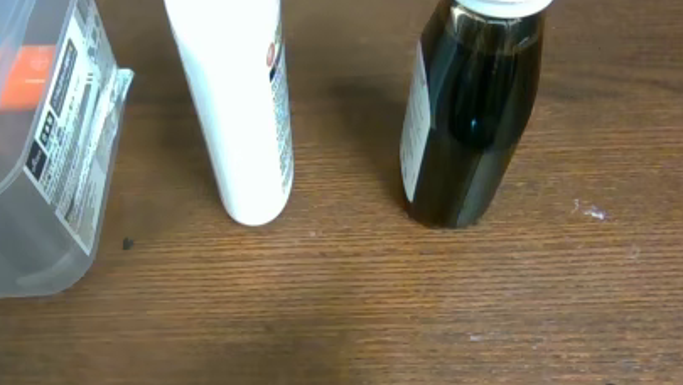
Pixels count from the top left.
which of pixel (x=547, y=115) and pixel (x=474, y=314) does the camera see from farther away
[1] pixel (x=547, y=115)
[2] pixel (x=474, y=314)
[1]
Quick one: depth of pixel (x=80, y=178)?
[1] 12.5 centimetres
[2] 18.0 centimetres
[2]
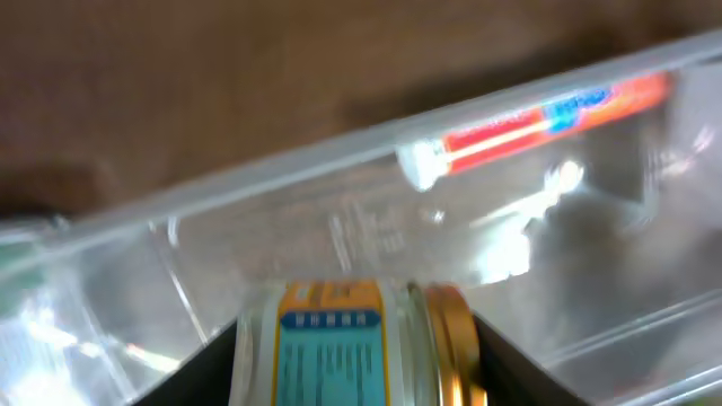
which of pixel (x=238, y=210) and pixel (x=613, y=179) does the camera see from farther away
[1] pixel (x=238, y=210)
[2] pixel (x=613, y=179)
[2]
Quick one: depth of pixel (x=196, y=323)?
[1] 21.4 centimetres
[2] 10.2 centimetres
[1]
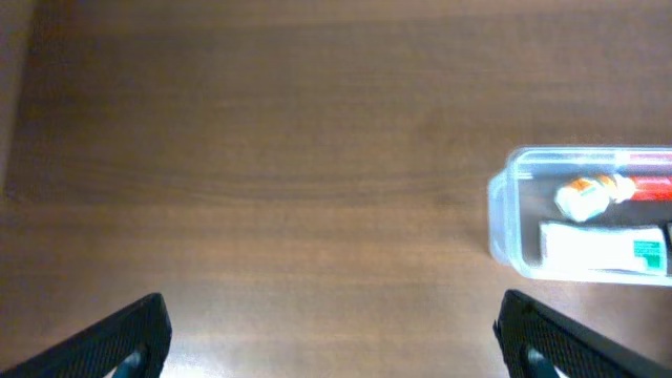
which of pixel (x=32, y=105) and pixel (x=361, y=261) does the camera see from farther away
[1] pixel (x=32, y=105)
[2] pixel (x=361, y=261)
[1]
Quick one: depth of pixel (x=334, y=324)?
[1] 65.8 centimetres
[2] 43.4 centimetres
[2]
